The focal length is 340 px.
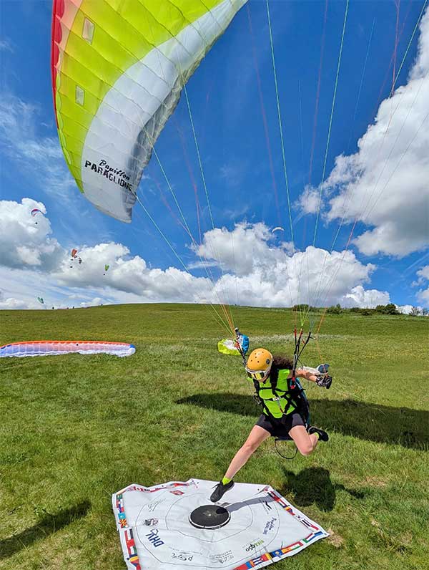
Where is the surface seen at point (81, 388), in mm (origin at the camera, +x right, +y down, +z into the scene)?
(-4127, 3215, 10438)

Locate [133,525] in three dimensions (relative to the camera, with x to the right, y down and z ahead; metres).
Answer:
(-0.95, 2.82, 3.94)

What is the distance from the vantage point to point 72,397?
9.50 meters

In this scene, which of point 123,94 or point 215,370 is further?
point 215,370

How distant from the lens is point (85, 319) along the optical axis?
48719 mm

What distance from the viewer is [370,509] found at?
4.23 metres

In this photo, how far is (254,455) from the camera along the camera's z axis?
5.75 metres

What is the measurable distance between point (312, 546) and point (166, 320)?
44.8m

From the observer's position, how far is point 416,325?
39156 mm

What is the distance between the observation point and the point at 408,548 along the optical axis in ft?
11.7

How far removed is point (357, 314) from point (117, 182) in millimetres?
55969

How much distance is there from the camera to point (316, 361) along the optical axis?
16828 millimetres

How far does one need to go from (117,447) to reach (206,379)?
5.62 m

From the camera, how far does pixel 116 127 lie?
6.84m

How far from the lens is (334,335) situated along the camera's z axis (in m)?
30.8

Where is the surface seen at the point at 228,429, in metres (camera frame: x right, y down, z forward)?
(0.29, 2.95, 6.88)

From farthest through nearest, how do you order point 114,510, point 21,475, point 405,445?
point 405,445 → point 21,475 → point 114,510

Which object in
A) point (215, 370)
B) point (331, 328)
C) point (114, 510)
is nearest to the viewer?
point (114, 510)

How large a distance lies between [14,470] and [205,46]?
319 inches

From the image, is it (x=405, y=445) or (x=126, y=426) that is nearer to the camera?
(x=405, y=445)

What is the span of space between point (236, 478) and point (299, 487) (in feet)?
3.03

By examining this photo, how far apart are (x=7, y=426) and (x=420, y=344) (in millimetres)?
25867

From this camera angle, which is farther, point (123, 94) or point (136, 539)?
point (123, 94)
